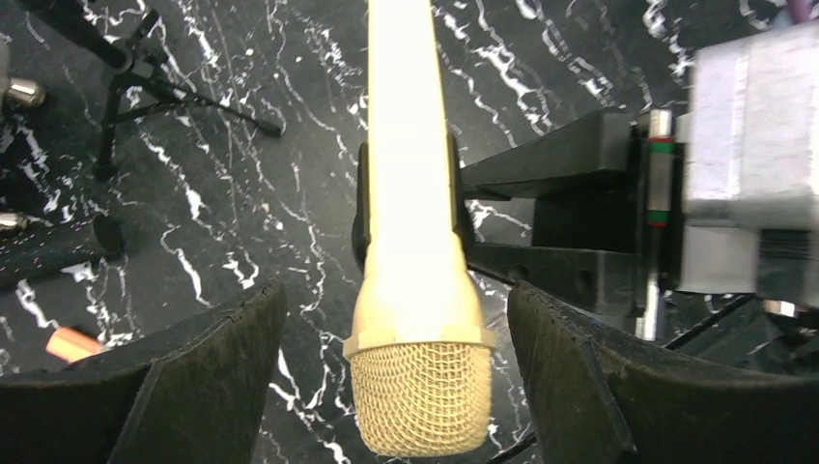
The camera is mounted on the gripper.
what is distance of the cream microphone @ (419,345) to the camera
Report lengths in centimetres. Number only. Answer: 11
